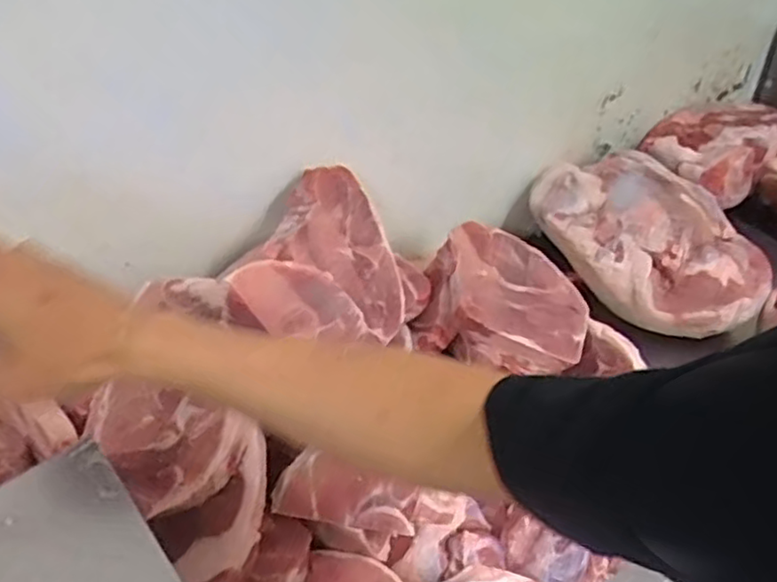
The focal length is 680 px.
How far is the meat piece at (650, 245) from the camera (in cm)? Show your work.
Endpoints: (565, 163), (721, 333)
Physical size: about 31.2 cm
Apparent size = sqrt((721 - 565)^2 + (333 - 163)^2) = 231 px
Distance = focal length * physical size / apparent size = 680 * 31.2 / 231 = 91.8 cm
